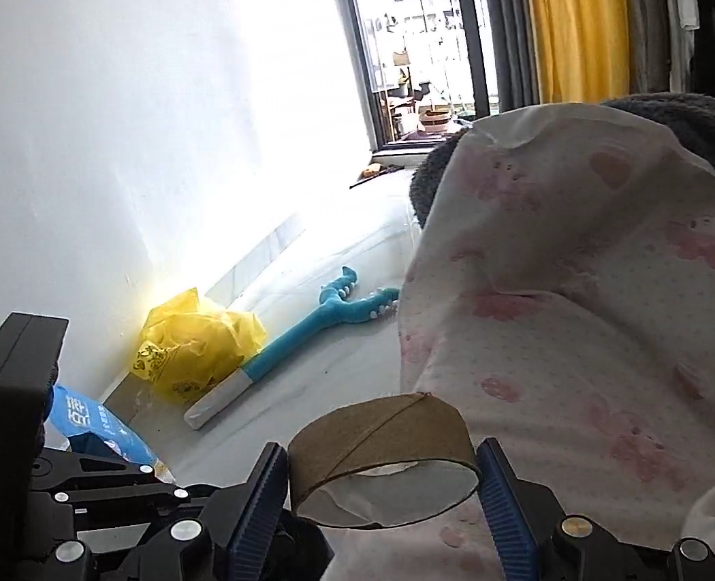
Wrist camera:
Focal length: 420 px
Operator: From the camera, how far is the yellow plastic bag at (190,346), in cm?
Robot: That's 91.6 cm.
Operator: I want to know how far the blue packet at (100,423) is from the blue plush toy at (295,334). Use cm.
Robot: About 53.6 cm, straight-line.
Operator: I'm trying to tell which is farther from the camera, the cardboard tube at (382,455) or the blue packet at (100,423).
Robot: The blue packet is deeper.
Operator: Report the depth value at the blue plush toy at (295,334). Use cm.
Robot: 104.8 cm.
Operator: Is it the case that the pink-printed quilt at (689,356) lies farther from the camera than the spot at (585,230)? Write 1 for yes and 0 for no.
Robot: 0
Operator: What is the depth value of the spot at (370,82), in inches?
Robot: Estimated at 82.5 in.
